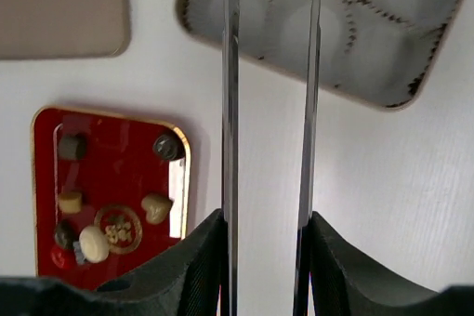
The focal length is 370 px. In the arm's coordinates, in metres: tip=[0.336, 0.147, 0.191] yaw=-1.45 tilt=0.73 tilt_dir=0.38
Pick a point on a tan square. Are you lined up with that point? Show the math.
Tan square: at (46, 5)
Where the gripper would land if it went straight down: (314, 161)
Offset right in the image ≈ -0.251 m
Offset up in the image ≈ 0.138 m
Image right, in the arm's axes = (cos(yaw), sin(yaw)) = (cos(-1.45), sin(-1.45)) = (0.121, -0.993)
Image up, in the arm's axes = (-sin(yaw), cos(yaw)) = (0.993, 0.121)
Move = offset right * image right + offset up * image up = -0.251 * (0.121, -0.993) + 0.138 * (0.993, 0.121) = (0.107, 0.266) m
Goal = tip + move = (0.336, 0.147) + (0.107, 0.266) = (0.443, 0.413) m
Length of the move = sqrt(0.107^2 + 0.266^2) = 0.287 m
Lined up (within 0.02 m)? 0.287 >= 0.02, so no
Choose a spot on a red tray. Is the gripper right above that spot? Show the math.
Red tray: at (119, 170)
Where the gripper would land if it went straight down: (314, 161)
Offset right in the image ≈ -0.190 m
Offset up in the image ≈ -0.016 m
Image right, in the arm's axes = (cos(yaw), sin(yaw)) = (cos(-1.45), sin(-1.45)) = (0.121, -0.993)
Image up, in the arm's axes = (-sin(yaw), cos(yaw)) = (0.993, 0.121)
Move = offset right * image right + offset up * image up = -0.190 * (0.121, -0.993) + (-0.016) * (0.993, 0.121) = (-0.039, 0.187) m
Goal = tip + move = (0.336, 0.147) + (-0.039, 0.187) = (0.297, 0.334) m
Length of the move = sqrt((-0.039)^2 + 0.187^2) = 0.191 m
Lined up (within 0.02 m)? 0.191 >= 0.02, so no
